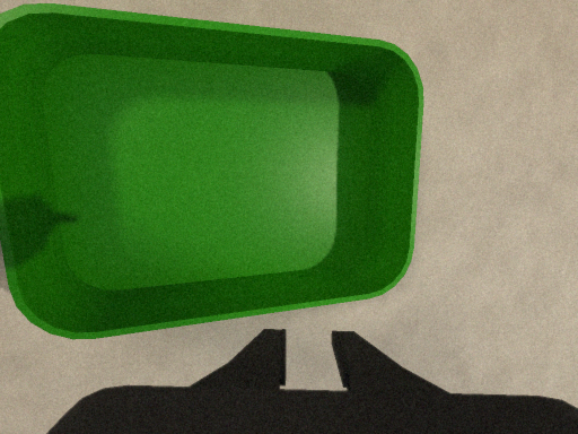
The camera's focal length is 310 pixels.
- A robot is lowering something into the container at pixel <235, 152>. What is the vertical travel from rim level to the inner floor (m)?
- 0.085 metres
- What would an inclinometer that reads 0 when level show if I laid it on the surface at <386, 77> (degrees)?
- 90°
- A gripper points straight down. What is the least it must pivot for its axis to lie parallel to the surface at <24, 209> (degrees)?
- 0°
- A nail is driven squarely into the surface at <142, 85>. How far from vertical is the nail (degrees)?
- 0°
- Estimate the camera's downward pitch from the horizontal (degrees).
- 71°
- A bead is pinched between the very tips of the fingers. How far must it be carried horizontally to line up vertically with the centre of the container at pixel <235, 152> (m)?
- 0.047 metres
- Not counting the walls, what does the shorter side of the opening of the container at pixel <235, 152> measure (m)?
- 0.229 metres
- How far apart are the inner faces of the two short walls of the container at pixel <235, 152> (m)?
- 0.333 metres
